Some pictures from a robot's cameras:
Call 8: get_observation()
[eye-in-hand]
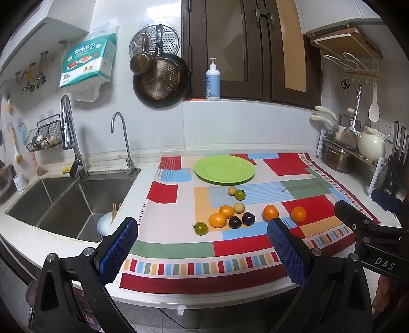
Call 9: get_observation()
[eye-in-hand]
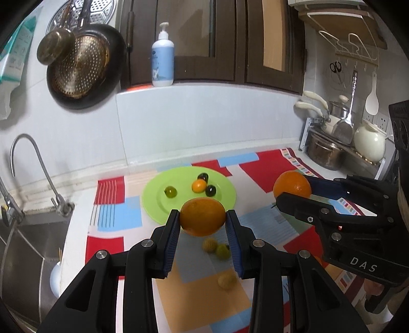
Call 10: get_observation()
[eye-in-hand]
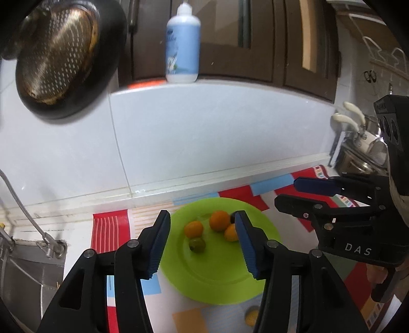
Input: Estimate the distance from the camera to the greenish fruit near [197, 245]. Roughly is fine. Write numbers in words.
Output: twenty-four centimetres
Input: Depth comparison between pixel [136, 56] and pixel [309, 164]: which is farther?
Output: pixel [309, 164]
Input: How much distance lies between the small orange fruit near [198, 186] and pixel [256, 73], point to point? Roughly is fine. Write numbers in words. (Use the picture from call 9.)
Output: forty-five centimetres
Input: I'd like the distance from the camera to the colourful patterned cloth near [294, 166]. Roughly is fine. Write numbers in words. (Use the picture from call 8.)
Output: fifty-nine centimetres
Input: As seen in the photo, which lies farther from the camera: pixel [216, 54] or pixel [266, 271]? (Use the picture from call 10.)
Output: pixel [216, 54]
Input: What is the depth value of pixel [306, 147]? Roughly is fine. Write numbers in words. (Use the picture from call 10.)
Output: forty-one centimetres
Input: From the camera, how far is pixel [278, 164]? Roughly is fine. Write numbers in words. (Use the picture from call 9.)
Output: fifty-one centimetres
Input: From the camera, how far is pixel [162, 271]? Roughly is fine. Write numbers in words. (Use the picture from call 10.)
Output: twenty centimetres
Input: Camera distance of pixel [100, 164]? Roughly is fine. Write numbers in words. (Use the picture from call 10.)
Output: twenty-five centimetres
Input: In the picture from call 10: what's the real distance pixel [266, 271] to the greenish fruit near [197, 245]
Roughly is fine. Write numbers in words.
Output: nineteen centimetres
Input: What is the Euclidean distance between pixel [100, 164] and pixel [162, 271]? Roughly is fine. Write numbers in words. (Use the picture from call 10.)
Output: twenty-two centimetres
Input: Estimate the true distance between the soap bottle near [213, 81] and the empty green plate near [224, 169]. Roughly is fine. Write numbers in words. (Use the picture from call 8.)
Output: thirty-five centimetres
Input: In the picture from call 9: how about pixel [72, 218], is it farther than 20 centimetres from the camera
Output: yep
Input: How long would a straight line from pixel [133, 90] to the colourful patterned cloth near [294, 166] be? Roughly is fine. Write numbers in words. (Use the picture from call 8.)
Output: seventy-four centimetres
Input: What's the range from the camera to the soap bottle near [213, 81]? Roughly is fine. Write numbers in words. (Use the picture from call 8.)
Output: fifty-five centimetres
